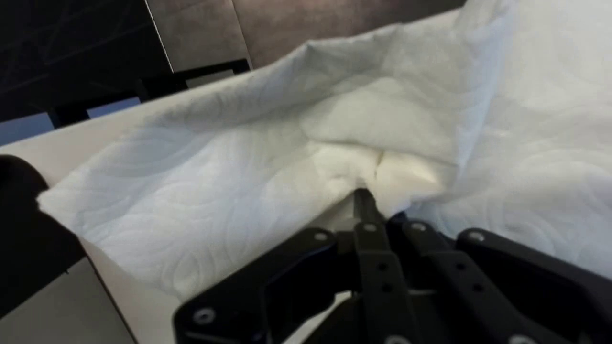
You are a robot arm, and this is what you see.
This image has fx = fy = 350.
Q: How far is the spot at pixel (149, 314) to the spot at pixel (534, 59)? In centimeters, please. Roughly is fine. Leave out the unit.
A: 29
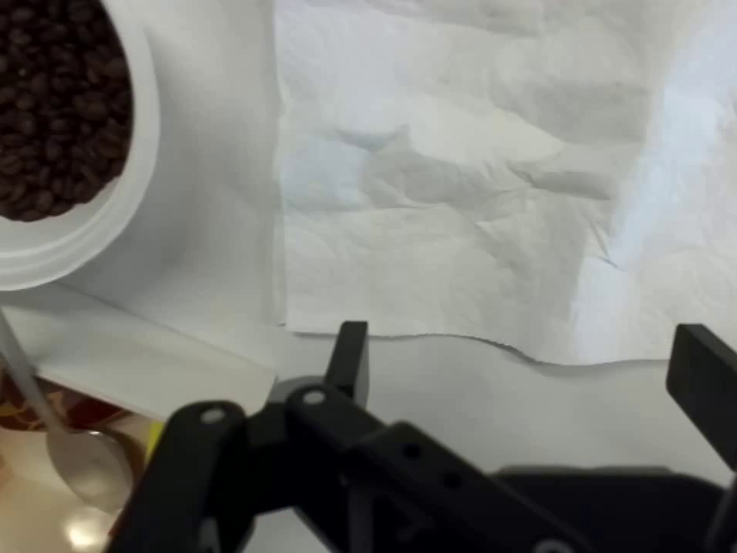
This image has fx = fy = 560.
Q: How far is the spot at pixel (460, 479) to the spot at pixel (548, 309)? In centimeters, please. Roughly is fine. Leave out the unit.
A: 21
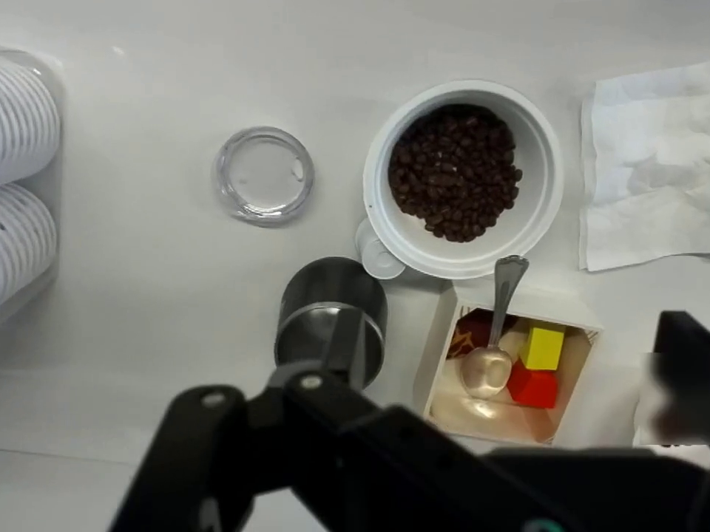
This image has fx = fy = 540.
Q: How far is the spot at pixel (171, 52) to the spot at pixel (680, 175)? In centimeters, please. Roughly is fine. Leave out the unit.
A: 44
